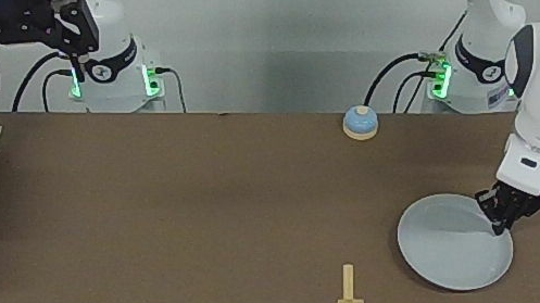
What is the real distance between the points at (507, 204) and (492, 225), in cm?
7.0
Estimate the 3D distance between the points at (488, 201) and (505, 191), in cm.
3.1
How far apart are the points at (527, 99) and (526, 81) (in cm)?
2.9
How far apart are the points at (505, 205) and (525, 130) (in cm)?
16.1
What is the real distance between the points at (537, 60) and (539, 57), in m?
0.005
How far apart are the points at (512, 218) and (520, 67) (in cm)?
26.5
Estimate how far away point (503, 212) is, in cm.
103.6
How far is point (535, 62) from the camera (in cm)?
86.5
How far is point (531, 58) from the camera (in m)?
0.872
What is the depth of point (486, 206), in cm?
100.9
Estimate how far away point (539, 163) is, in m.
0.895
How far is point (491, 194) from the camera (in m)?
1.008
